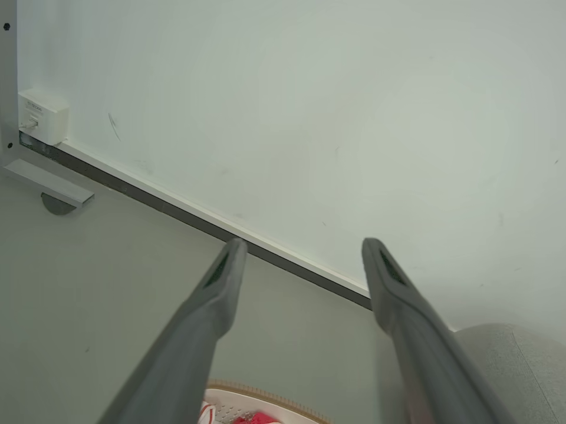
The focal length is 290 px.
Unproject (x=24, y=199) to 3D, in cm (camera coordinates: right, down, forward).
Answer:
(-55.0, -2.6, 61.8)

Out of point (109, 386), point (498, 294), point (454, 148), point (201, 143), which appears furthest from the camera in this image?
point (498, 294)

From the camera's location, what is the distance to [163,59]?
58.0 centimetres

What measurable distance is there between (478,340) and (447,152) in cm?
38.8

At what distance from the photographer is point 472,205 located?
0.636 m

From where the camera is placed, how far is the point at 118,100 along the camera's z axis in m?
0.637

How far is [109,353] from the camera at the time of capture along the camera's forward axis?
48.2 centimetres

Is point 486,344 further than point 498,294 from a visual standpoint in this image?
No

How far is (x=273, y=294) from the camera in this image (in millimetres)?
737

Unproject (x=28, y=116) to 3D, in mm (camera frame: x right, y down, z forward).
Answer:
(-555, -208, 636)

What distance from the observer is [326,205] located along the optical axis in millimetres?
694

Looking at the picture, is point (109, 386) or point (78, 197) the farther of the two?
point (78, 197)

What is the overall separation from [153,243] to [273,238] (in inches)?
11.50

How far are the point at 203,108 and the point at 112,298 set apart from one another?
420mm

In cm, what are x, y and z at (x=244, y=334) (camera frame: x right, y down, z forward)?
(-8.2, 26.7, 61.9)

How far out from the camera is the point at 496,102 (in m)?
0.522

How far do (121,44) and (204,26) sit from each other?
17.7 centimetres

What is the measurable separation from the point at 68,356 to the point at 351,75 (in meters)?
0.686

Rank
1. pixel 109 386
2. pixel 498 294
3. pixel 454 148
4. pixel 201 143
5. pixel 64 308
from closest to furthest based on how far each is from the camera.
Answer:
pixel 109 386 < pixel 64 308 < pixel 454 148 < pixel 201 143 < pixel 498 294

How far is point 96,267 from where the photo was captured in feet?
1.921

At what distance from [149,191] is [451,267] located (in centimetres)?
80.8

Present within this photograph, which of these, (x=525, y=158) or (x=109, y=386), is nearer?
(x=109, y=386)

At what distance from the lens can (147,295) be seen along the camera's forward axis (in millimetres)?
589
